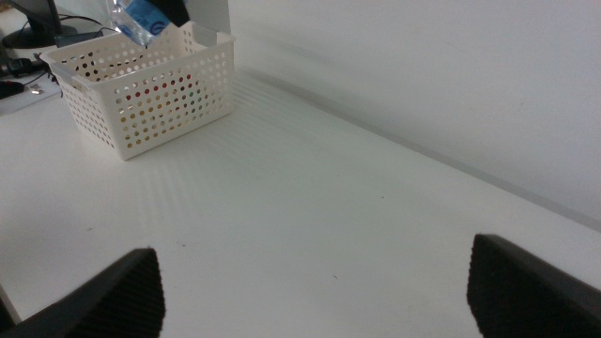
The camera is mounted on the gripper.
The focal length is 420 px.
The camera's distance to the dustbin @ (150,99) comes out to 69 centimeters.
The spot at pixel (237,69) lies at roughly 104 centimeters from the camera.
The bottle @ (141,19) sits 55 centimeters from the camera.
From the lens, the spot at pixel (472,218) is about 58 centimeters away.
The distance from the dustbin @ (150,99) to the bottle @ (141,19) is 17 centimeters.
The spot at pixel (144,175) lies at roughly 67 centimeters from the camera.
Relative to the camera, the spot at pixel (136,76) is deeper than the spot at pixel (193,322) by 20 centimeters.
